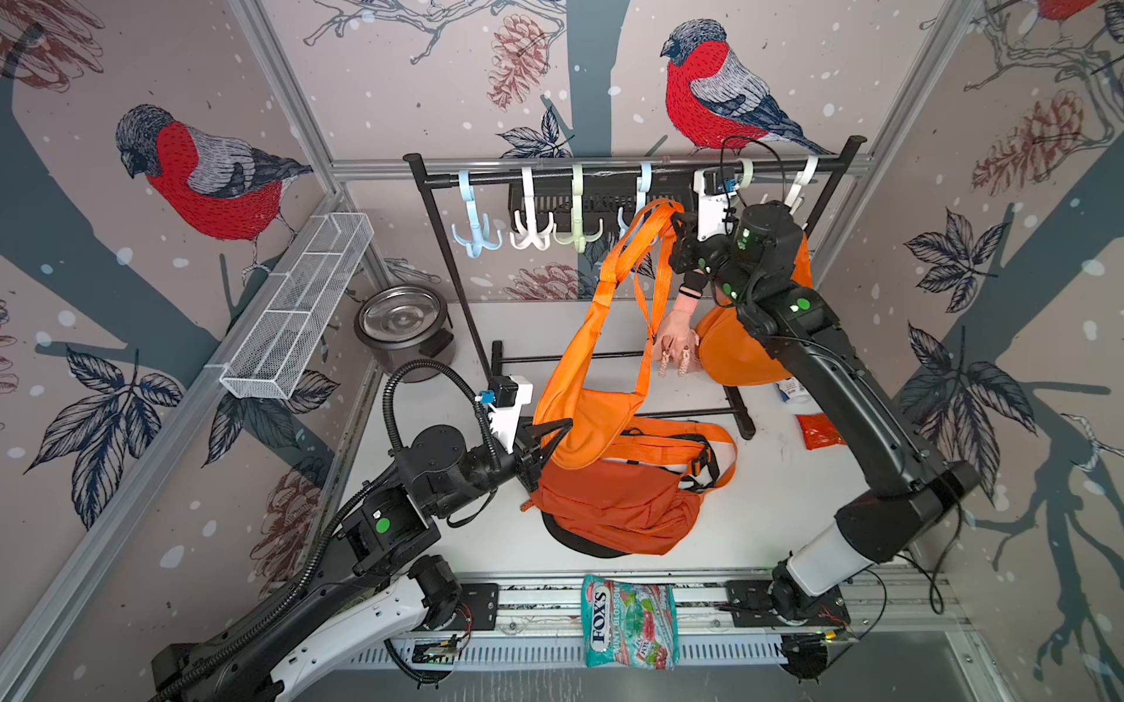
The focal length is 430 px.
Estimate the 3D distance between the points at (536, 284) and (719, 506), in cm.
74.5
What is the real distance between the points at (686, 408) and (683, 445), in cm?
9.6
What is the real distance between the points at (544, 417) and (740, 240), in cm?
33.1
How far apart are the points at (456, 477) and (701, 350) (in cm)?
62.0
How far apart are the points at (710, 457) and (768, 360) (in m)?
0.450
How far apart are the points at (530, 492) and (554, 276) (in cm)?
78.2
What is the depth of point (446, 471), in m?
0.441
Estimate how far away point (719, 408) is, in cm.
100.0
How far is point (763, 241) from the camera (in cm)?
47.2
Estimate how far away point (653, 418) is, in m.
0.970
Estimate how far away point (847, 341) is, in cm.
48.5
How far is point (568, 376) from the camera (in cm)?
56.0
